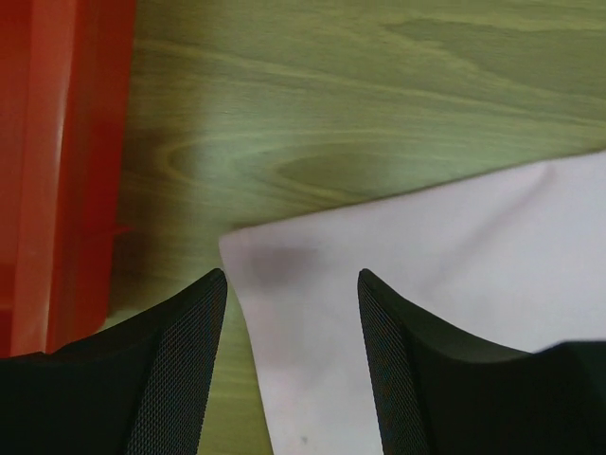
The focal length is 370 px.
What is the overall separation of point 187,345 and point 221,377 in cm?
12.2

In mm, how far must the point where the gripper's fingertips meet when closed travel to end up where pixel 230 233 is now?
62

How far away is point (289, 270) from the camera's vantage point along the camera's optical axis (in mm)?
201

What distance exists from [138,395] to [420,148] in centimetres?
16.9

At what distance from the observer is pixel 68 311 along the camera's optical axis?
13.1cm

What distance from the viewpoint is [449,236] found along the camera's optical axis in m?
0.198

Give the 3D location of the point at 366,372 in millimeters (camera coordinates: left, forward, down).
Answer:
(-35, 209, 79)

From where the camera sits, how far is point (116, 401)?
65 millimetres

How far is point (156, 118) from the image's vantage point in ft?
0.618

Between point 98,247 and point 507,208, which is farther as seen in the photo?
point 507,208

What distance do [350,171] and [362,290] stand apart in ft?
0.254

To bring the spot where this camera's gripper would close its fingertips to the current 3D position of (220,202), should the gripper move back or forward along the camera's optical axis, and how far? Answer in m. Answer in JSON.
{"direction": "forward", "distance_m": 0.046}

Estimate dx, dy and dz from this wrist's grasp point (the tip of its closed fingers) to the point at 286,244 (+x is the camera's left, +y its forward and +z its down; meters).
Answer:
(0.004, 0.050, -0.012)

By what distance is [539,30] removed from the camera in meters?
0.184

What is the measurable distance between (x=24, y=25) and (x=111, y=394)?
0.654 ft

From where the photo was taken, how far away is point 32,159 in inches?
4.42

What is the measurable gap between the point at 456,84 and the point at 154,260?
18.3 centimetres

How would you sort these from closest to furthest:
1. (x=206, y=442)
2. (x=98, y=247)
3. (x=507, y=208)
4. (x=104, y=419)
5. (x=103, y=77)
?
(x=104, y=419)
(x=103, y=77)
(x=98, y=247)
(x=507, y=208)
(x=206, y=442)

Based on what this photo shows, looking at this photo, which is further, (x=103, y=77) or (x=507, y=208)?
(x=507, y=208)

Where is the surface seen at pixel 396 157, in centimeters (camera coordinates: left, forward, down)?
(-4.7, 19.3, -3.9)

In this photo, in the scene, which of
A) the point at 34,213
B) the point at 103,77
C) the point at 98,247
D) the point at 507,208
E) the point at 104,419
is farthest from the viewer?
the point at 507,208

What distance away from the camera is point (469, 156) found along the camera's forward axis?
193 mm

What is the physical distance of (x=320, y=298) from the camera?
7.99 inches

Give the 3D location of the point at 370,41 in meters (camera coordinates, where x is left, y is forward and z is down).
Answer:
(-0.033, 0.184, -0.095)

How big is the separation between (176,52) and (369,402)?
215 mm

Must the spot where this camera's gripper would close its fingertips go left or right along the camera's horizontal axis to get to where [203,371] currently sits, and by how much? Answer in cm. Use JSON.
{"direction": "left", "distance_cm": 2.6}
